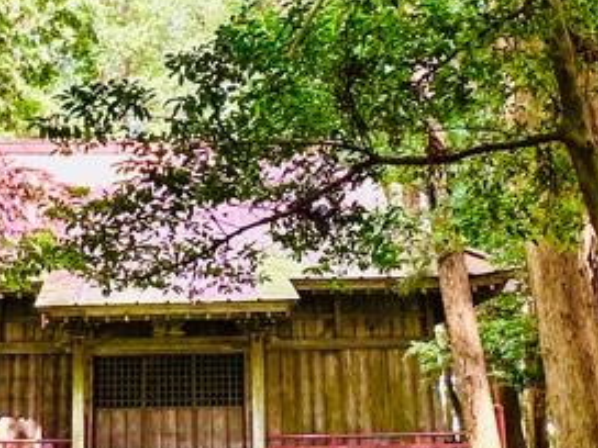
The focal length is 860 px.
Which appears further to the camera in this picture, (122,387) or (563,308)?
(122,387)

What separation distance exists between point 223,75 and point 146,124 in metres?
0.89

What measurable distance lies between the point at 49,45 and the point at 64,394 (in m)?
9.44

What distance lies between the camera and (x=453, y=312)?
10.4 metres

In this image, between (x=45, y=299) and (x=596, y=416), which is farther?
(x=45, y=299)

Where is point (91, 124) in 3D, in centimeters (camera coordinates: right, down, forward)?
(-106, -51, 429)

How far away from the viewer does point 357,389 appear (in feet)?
51.4

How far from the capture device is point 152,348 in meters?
14.7

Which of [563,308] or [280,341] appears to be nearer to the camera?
[563,308]

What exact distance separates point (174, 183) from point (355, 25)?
1147 millimetres

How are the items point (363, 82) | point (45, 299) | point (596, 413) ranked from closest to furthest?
point (363, 82) → point (596, 413) → point (45, 299)

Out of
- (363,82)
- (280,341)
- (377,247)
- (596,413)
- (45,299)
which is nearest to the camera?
(363,82)

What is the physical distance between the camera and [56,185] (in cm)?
729

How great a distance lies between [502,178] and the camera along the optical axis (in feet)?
16.8

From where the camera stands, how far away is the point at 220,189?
4212mm

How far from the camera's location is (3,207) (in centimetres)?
647

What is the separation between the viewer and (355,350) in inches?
622

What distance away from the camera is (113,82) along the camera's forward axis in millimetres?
4292

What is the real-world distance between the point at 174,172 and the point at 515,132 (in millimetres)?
2064

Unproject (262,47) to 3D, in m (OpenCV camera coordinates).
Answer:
(-0.19, -0.85, 4.17)

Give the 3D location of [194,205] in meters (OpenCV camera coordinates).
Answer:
(-0.54, -0.09, 4.39)

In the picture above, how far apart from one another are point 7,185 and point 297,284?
339 inches

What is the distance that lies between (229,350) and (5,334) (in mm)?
4144
